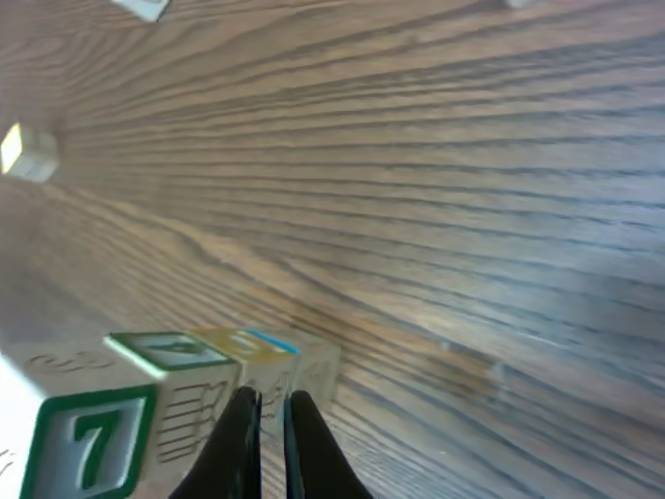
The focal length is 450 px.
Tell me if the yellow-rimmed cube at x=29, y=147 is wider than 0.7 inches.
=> yes
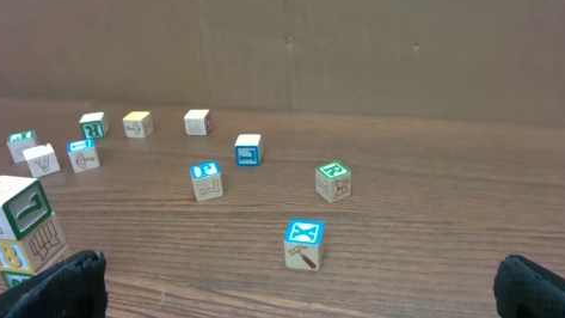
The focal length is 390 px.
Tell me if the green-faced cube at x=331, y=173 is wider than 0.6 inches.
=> yes
